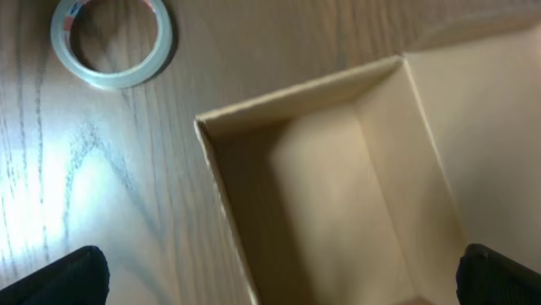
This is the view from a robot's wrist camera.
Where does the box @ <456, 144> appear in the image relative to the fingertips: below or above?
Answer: above
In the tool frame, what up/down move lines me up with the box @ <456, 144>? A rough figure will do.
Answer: down by 3 centimeters
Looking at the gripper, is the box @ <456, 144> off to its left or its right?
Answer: right
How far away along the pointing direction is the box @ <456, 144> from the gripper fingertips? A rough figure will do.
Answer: 14 centimeters
